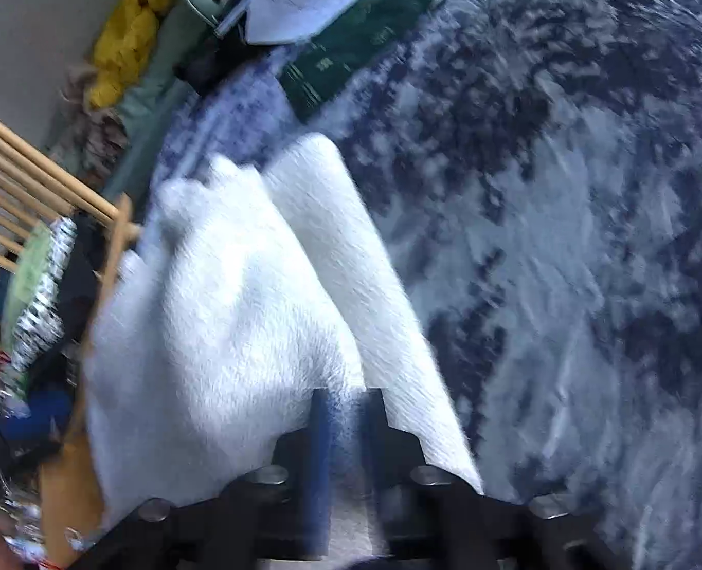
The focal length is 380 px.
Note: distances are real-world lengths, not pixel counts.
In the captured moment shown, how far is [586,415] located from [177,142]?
61.4 centimetres

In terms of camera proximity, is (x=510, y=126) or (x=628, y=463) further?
(x=510, y=126)

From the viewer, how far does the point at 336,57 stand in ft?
0.957

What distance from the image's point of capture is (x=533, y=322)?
135mm

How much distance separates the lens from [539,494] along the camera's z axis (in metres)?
0.112

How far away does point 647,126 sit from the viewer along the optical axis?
11.9cm

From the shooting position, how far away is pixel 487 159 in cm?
16.9

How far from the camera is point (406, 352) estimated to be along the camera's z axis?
0.468 ft

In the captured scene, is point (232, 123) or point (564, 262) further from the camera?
point (232, 123)

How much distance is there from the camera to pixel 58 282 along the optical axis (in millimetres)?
427

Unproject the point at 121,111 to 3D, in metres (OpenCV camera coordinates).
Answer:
(-0.670, -0.519, 0.893)

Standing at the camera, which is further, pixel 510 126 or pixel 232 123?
pixel 232 123

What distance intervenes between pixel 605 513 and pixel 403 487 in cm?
9.4

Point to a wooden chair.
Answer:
[10, 172]

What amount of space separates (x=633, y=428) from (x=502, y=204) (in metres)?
0.107

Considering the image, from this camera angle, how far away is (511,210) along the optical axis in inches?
6.07

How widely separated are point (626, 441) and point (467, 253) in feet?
0.339

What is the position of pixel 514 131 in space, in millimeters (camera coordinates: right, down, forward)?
(79, -75, 163)

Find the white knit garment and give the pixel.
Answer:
[240,317]
